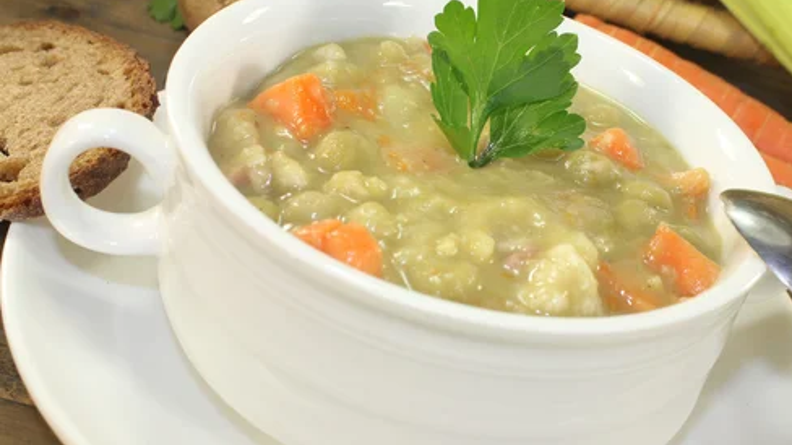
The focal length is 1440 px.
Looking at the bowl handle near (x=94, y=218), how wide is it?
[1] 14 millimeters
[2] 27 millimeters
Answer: 2
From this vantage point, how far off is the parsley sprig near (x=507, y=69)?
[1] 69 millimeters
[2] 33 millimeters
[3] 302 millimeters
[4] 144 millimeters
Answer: 3
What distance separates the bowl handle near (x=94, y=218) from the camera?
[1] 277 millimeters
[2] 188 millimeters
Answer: 1
